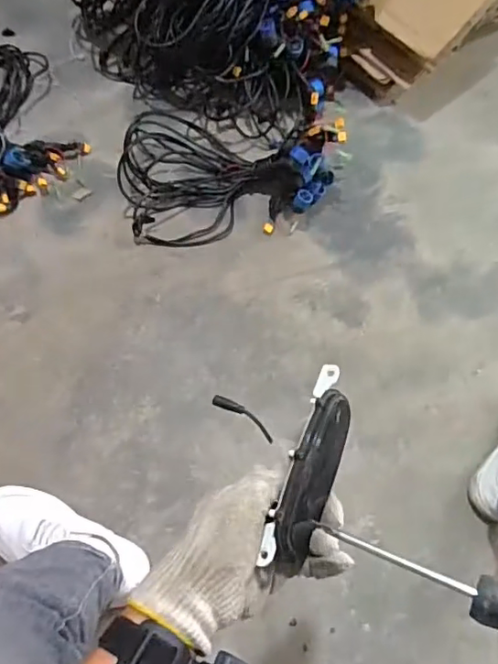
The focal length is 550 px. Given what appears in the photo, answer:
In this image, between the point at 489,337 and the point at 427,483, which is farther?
the point at 489,337

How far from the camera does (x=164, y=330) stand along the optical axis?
0.959m

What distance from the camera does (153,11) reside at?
1116 mm

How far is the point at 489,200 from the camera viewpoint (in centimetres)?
111.0

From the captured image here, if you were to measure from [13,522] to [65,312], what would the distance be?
36.7 cm

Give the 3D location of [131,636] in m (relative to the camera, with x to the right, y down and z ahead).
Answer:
(-0.073, 0.189, 0.333)

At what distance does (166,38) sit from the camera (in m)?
1.133

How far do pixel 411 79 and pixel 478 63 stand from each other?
1.026 feet

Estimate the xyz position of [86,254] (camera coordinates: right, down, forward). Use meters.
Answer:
(-0.301, -0.144, 1.028)

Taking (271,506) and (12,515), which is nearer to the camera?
(271,506)

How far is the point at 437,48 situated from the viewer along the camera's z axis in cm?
106.8

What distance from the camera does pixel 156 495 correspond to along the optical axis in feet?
2.780

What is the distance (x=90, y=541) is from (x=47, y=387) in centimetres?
29.6

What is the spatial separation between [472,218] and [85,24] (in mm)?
952

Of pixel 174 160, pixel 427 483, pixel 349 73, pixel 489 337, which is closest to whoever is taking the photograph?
pixel 427 483

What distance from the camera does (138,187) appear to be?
3.458ft

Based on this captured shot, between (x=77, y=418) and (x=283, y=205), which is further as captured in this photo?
(x=283, y=205)

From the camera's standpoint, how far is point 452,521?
2.799 ft

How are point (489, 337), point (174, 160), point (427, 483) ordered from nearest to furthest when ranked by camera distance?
point (427, 483), point (489, 337), point (174, 160)

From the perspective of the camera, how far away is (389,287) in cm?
103.1

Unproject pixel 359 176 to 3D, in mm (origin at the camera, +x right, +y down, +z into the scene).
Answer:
(221, -311, 1114)

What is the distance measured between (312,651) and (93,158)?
96.0 cm

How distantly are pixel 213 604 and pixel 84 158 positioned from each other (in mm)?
968
